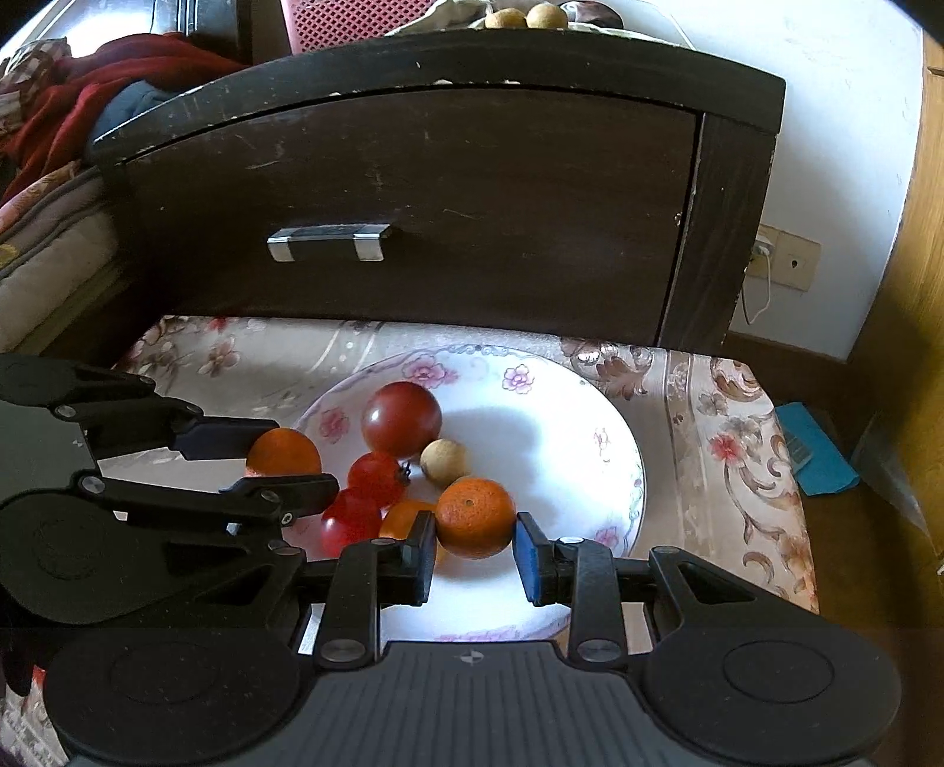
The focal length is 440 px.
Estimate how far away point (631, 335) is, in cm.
27.7
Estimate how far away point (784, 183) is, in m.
0.46
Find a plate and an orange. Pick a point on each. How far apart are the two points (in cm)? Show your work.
Plate: at (536, 427), depth ≈ 24.1 cm
Orange: at (473, 510), depth ≈ 13.5 cm
Difference across the image ≈ 4.1 cm
Depth difference = 24.1 − 13.5 = 10.6 cm
Total distance = √(difference across the image² + depth difference²) = √(4.1² + 10.6²) = 11.4 cm
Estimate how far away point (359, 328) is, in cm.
31.2
